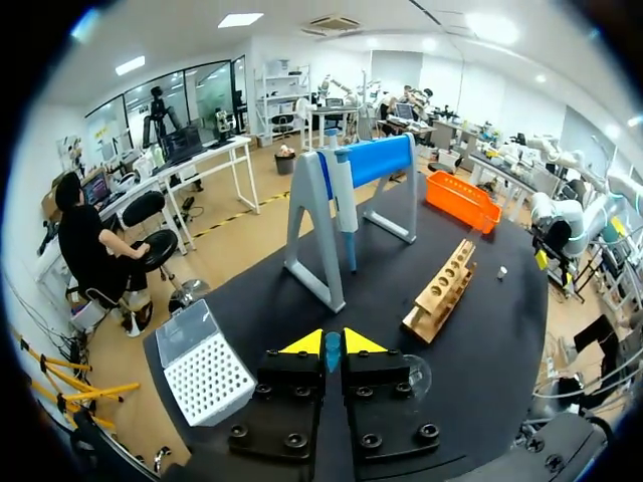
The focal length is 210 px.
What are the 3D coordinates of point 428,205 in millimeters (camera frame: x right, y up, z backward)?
(341, 163, -687)

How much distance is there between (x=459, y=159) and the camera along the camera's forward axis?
1.843m

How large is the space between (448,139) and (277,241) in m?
3.605

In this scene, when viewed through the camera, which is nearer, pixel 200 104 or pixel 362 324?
pixel 362 324

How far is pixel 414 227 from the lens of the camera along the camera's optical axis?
1.705ft

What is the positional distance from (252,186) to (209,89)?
15.019ft

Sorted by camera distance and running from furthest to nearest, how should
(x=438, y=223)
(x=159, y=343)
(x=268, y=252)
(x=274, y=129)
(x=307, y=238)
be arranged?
(x=274, y=129) → (x=268, y=252) → (x=438, y=223) → (x=307, y=238) → (x=159, y=343)

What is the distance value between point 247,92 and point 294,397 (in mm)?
5231

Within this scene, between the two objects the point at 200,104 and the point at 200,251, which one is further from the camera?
the point at 200,104

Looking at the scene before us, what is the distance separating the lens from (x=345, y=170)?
0.255 meters

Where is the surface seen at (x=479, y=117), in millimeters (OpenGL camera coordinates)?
(3331, 3011, -3213)

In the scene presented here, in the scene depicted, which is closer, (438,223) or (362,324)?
(362,324)

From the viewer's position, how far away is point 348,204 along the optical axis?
28.2cm

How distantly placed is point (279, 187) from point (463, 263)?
90.51 inches

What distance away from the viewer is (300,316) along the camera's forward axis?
0.386 meters

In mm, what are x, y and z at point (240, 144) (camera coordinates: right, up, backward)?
(-709, 839, -1403)

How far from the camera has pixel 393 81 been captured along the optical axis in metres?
4.160

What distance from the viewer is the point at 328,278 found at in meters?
0.350

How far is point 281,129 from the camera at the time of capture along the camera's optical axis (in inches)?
106.22

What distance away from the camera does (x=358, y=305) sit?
0.406 m

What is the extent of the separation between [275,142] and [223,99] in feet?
7.875

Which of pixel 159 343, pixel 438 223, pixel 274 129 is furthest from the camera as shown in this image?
pixel 274 129

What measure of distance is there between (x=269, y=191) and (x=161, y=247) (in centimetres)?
170.1
